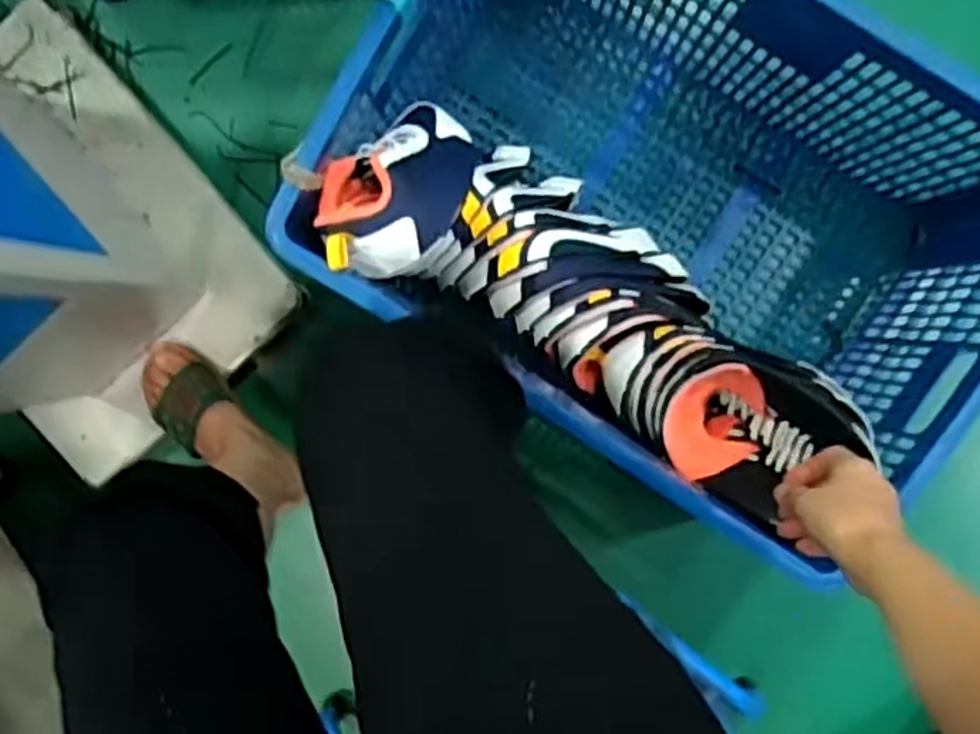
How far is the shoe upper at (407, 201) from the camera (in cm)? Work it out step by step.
Endpoints: (326, 259), (481, 151)
Real size ≈ 17.7 cm
Apparent size = √((481 - 326)² + (259 - 151)²) = 189 px
Focal length ≈ 850 px
Depth = focal length · real size / apparent size = 850 · 17.7 / 189 = 79.6 cm
